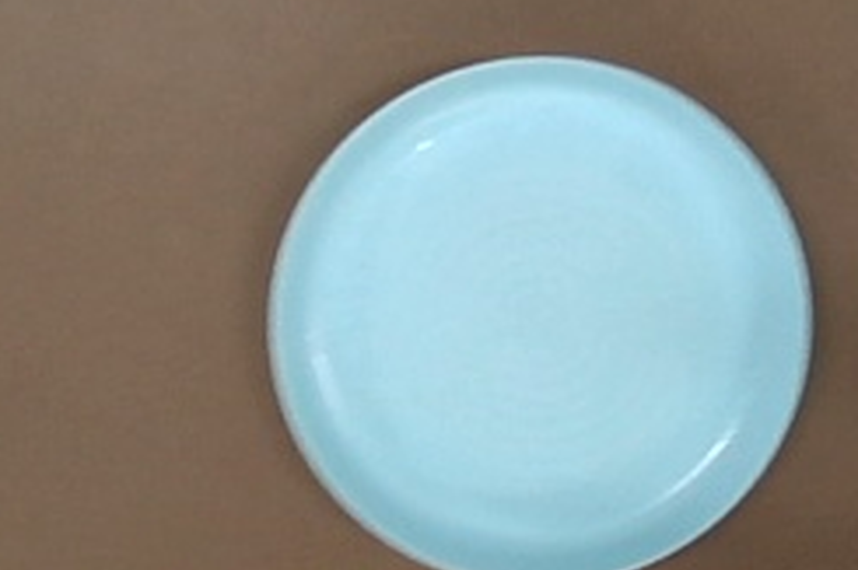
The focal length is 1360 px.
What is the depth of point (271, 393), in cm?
49.2
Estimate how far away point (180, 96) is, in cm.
47.4
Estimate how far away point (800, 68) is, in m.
0.476
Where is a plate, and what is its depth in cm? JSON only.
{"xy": [541, 278], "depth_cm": 48.0}
